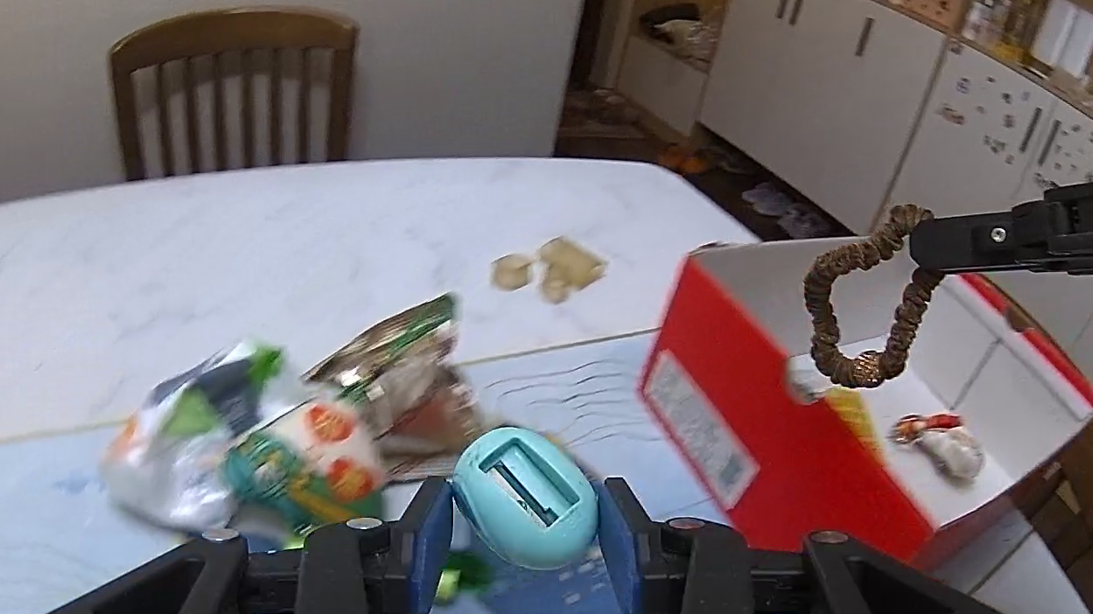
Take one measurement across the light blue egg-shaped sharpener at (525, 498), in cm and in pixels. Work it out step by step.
Real span ≈ 3.6 cm
Edge pixels: (477, 440), (576, 559)
Span in pixels = √((576 − 477)² + (559 − 440)²) = 155 px
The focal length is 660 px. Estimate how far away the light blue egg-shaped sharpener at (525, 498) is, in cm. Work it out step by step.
Depth = focal length × real span / span in pixels = 660 × 3.6 / 155 = 15.3 cm
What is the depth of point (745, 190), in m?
2.603
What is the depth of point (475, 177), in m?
0.630
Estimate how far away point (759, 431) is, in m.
0.324
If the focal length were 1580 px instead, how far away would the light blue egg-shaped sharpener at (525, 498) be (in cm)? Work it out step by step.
Depth = focal length × real span / span in pixels = 1580 × 3.6 / 155 = 36.7 cm
